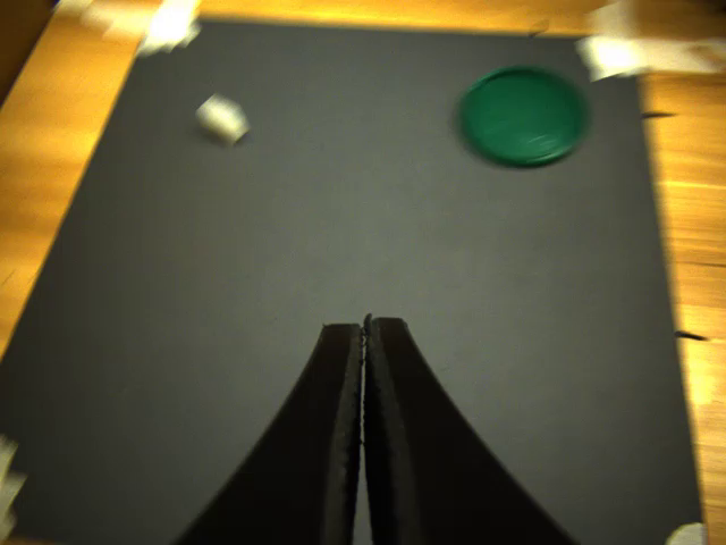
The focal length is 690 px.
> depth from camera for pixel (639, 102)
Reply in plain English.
Somewhere near 474 millimetres.
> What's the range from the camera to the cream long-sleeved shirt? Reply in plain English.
I can't tell, because I don't see any cream long-sleeved shirt.
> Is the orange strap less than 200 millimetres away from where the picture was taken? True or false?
The camera can't see the orange strap from here.
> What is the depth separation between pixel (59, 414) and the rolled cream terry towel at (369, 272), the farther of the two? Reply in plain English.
I can't find the rolled cream terry towel in this picture.
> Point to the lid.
(524, 116)
